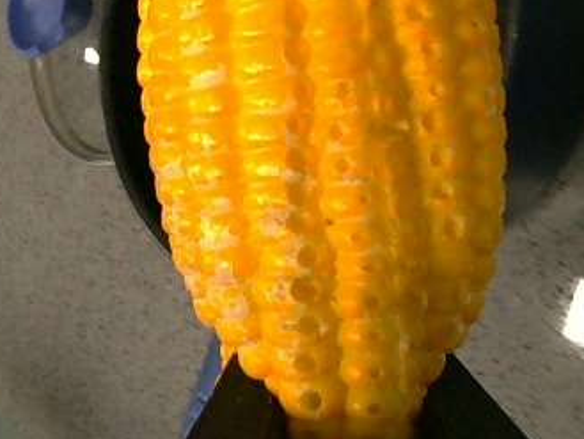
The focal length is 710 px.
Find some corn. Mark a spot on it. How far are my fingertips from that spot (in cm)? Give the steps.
Where the fingertips would meet: at (313, 329), depth ≈ 10.0 cm
Corn: at (322, 68), depth ≈ 7.6 cm
Forward = object depth − fingertip depth = 7.6 − 10.0 = -2.4 cm
Right of the fingertips ≈ -0.1 cm
Down from the fingertips ≈ -3.3 cm
Distance = √(forward² + right² + down²) = √((-2.4)² + (-0.1)² + (-3.3)²) = 4.1 cm
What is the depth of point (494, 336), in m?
0.26
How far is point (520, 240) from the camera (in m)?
0.25
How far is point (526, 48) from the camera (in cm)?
17.1
